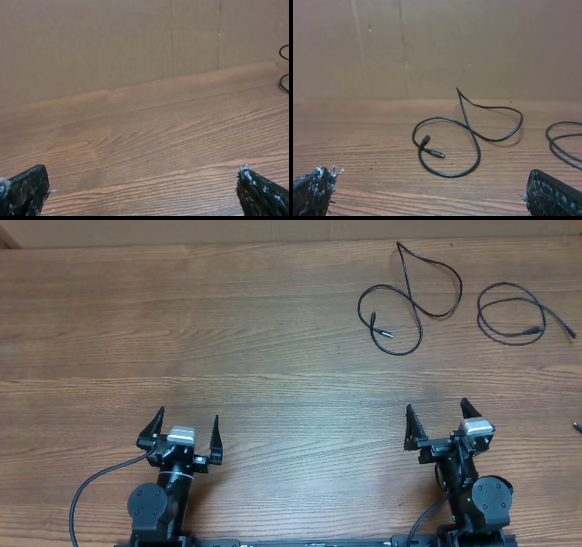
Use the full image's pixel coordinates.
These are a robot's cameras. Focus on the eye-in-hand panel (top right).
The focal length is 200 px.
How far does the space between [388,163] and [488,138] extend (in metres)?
0.212

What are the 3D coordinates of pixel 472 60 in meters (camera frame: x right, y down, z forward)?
(0.101, -0.140, 0.580)

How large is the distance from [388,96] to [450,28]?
0.963 feet

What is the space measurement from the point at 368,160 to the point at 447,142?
0.166 metres

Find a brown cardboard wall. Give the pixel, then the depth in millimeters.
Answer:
[434, 41], 569 millimeters

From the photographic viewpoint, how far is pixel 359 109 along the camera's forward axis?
23.18 inches

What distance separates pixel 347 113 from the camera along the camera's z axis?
57.1cm

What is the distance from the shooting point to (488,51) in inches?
22.26

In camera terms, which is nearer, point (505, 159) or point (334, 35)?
point (505, 159)

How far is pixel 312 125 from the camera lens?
0.516 meters

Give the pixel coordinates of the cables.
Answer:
(448, 175)

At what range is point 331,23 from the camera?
0.579m

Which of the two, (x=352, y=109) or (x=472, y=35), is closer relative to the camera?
(x=472, y=35)

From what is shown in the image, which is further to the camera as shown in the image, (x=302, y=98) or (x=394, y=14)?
(x=302, y=98)

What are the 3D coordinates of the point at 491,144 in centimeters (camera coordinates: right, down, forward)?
(11.3, 7.7, 41.5)

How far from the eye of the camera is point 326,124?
0.516 m

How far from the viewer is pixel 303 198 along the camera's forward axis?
0.072 m

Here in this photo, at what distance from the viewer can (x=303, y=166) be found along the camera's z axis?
1.216 ft

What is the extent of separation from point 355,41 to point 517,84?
510mm
